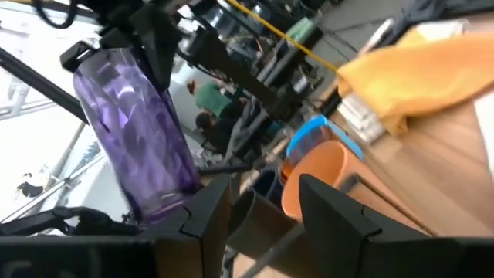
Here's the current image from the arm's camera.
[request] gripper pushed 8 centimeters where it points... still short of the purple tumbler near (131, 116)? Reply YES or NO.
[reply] YES
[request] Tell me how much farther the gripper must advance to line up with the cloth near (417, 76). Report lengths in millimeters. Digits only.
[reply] 334
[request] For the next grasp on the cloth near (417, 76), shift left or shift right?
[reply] right
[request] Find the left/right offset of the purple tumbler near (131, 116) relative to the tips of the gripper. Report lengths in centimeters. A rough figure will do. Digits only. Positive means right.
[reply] -12
